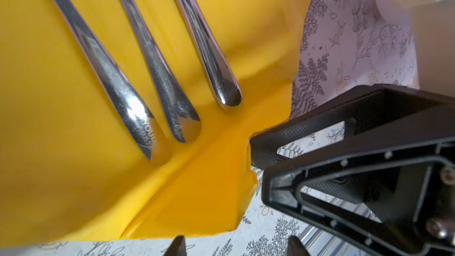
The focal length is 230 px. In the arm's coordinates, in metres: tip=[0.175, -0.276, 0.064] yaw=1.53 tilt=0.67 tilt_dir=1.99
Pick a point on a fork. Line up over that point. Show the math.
Fork: pixel (130, 117)
Spot straight below the gripper: (181, 191)
Error right in the picture ≈ -0.026 m
Error up in the picture ≈ 0.046 m
Picture right, in the arm's axes = (cos(yaw), sin(yaw)) = (cos(1.53), sin(1.53)) = (0.041, 0.999)
Picture up, in the arm's axes = (-sin(yaw), cos(yaw)) = (-0.999, 0.041)
Move = error right * picture right + error up * picture up = -0.026 * (0.041, 0.999) + 0.046 * (-0.999, 0.041) = (-0.047, -0.024) m
Goal = tip + move = (0.175, -0.276) + (-0.047, -0.024) = (0.128, -0.300) m
Distance to move = sqrt((-0.047)^2 + (-0.024)^2) = 0.053 m
Lined up to begin with (within 0.02 m)? 0.053 >= 0.02, so no
